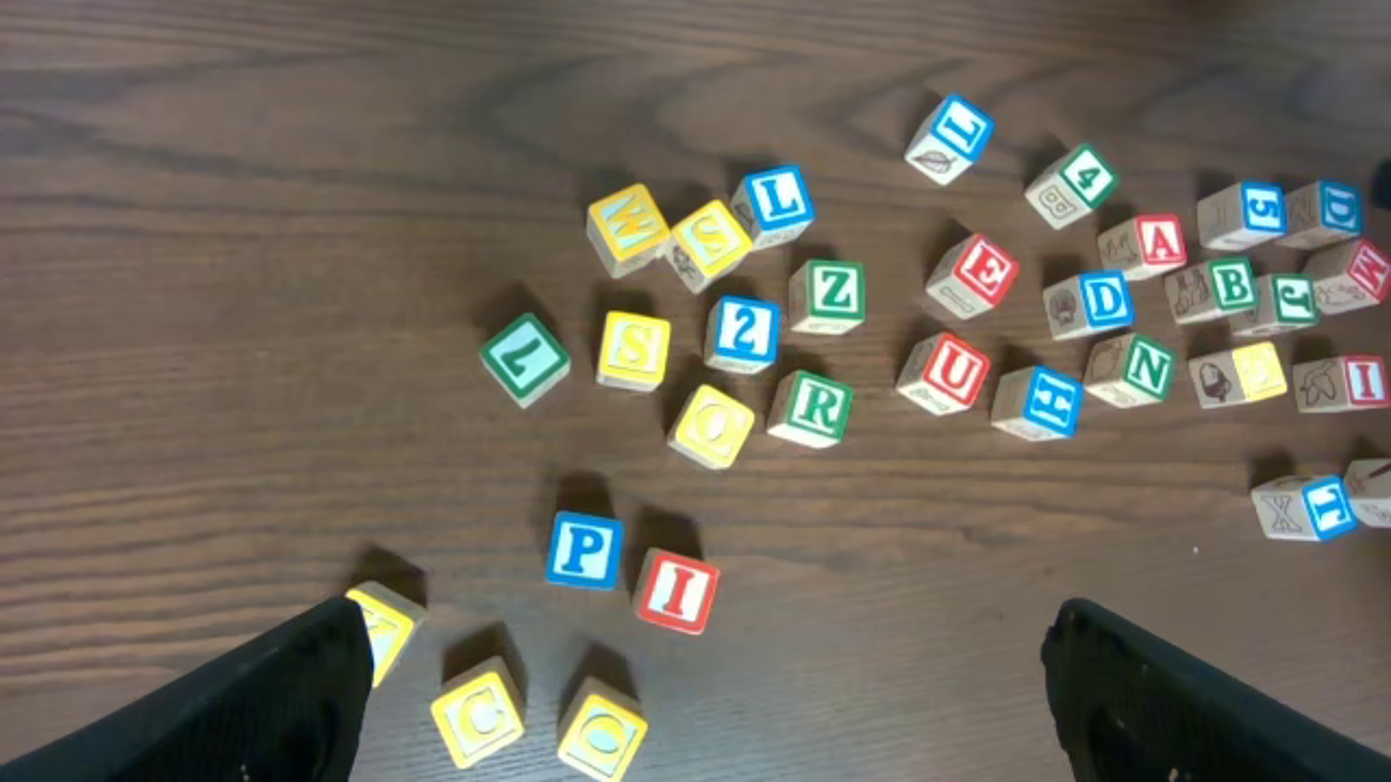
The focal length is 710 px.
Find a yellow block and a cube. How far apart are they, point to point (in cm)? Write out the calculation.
Yellow block: pixel (474, 713), depth ≈ 29.1 cm
Cube: pixel (948, 142), depth ≈ 37.9 cm
Offset in the image plane ≈ 35.1 cm
Depth offset = 37.9 - 29.1 = 8.8 cm
Straight-line distance = √(offset in the image plane² + depth offset²) = √(35.1² + 8.8²) = 36.2 cm
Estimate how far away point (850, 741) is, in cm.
35.0
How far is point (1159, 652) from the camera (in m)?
0.077
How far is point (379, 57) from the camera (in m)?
0.357
